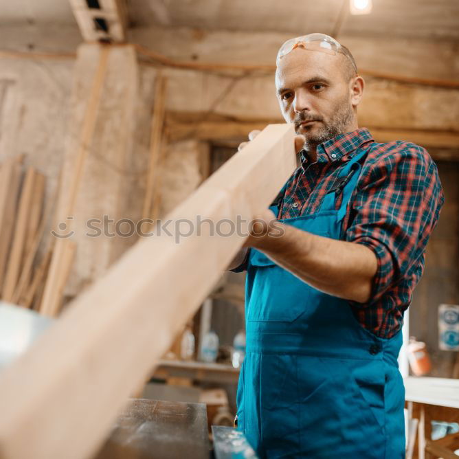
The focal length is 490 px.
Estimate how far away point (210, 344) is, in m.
4.297
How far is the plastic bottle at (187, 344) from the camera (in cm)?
430.5
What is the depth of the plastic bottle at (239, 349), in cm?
426.2
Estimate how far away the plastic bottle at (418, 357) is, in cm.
428.9
